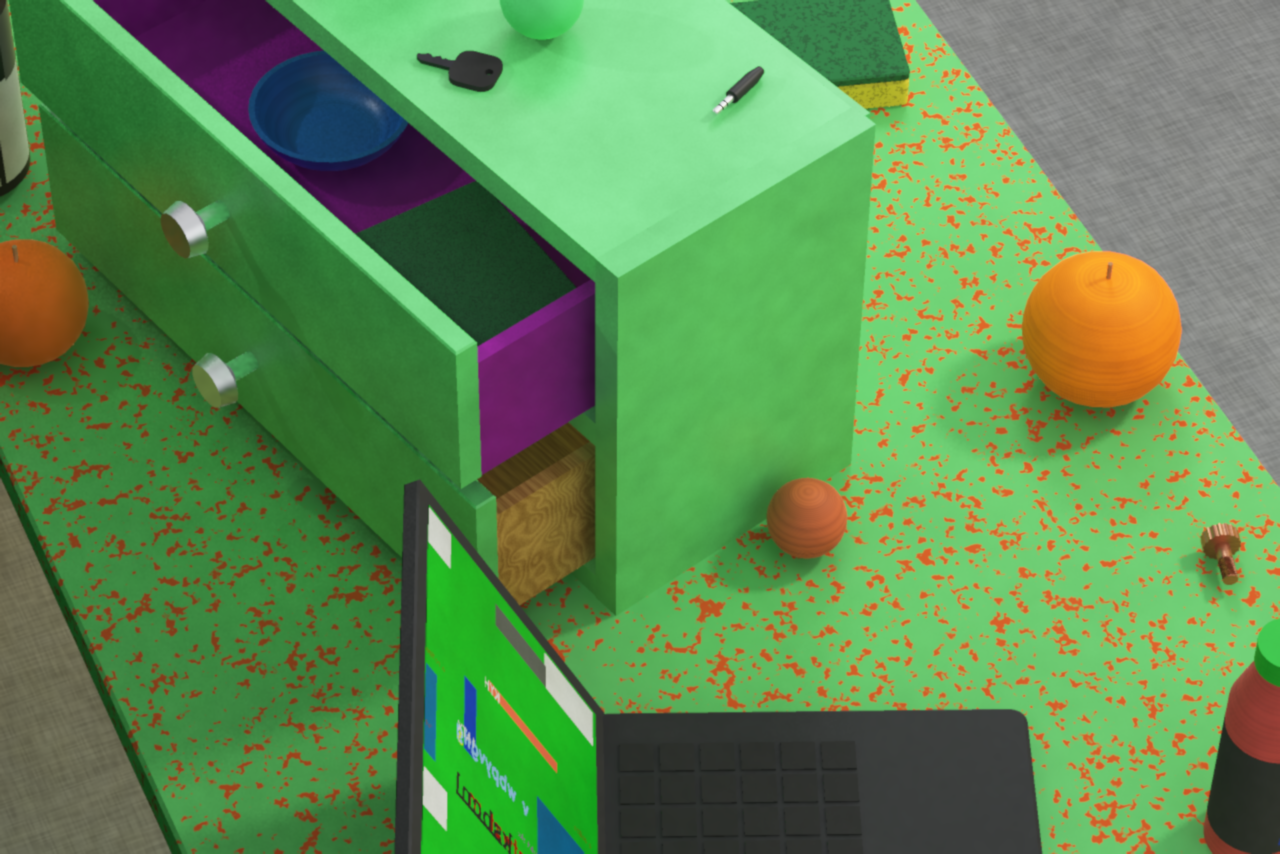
**Question:** If I'm looking through this camera, how far away is the key at pixel (468, 69)? Measure in m.
**Answer:** roughly 1.8 m

**Question:** What's the distance from my viewpoint to the plug at pixel (740, 89)? Measure in m.
**Answer:** roughly 1.8 m

**Question:** The bowl at pixel (321, 115) from the bolt at pixel (1222, 549), distance? Measure in m.
**Answer:** roughly 0.5 m

**Question:** The bowl at pixel (321, 115) — depth? Measure in m.
**Answer:** roughly 1.9 m

**Question:** Okay, the point at (611, 496) versus the point at (995, 165): which one's closer to the camera?
**Answer:** the point at (611, 496)

**Question:** Give the depth of the point at (299, 361) relative to the camera. Measure in m.
**Answer:** roughly 1.9 m

